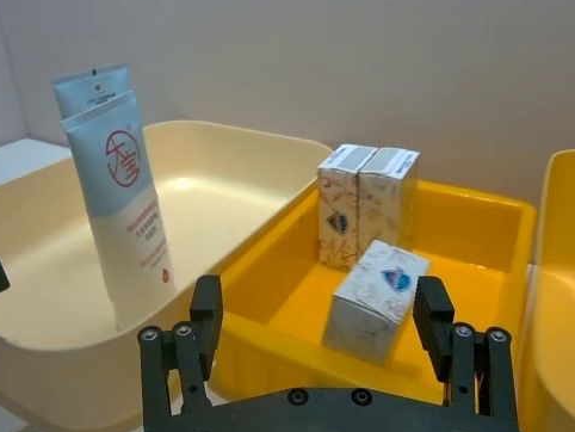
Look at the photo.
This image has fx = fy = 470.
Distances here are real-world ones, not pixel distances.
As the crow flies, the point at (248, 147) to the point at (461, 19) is 261mm.
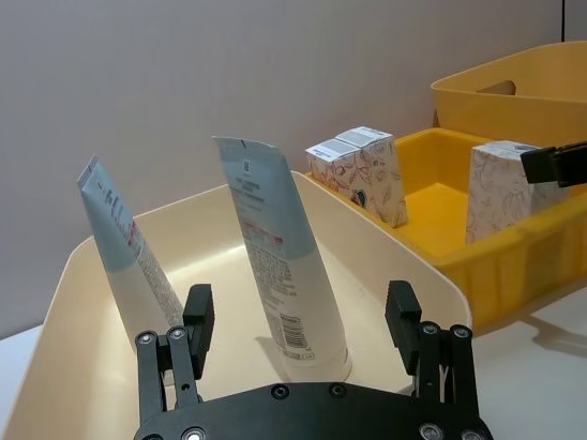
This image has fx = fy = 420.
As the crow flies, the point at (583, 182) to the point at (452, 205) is 256mm.
